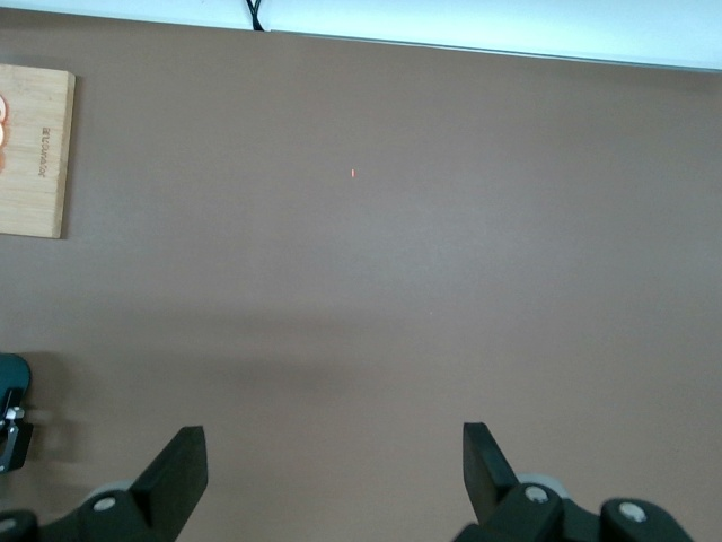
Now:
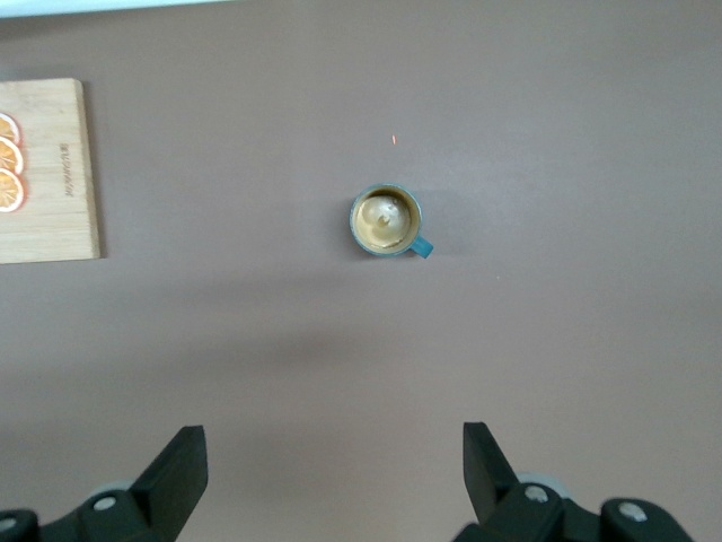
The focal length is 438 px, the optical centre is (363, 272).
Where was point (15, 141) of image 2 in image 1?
[0, 119]
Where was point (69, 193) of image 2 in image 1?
[42, 173]
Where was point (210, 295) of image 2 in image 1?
[159, 290]
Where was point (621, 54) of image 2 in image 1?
[563, 131]
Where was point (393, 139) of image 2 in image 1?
[352, 172]
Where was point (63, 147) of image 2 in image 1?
[45, 131]
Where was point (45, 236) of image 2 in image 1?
[10, 210]
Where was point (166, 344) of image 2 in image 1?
[107, 331]
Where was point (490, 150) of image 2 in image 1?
[438, 196]
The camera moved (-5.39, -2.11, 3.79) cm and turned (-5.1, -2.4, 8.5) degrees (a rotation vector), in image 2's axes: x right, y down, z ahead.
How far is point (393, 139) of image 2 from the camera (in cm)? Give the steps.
Same point in image 1: (352, 172)
Lens distortion: small
Corrected for the turn = (352, 172) rotated by (5.1, 2.4, -8.5) degrees = (352, 132)
Shift in x = 352 - 393 = -41 px
Pixels from centre = 352 - 363 = -11 px
Depth = (focal length × move right - pixels from centre × move ahead) / shift = (438 × (-5.39) - (-11) × 3.79) / (-41) = (-2360.82 - (-41.69)) / (-41) = -2319.13 / (-41) = 56.6 cm
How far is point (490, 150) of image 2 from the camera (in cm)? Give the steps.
Same point in image 1: (438, 196)
Lens distortion: small
Corrected for the turn = (438, 196) rotated by (5.1, 2.4, -8.5) degrees = (443, 142)
Shift in x = 443 - 490 = -47 px
Pixels from centre = 443 - 363 = 80 px
Depth = (focal length × move right - pixels from centre × move ahead) / shift = (438 × (-5.39) - 80 × 3.79) / (-47) = (-2360.82 - 303.2) / (-47) = -2664.02 / (-47) = 56.7 cm
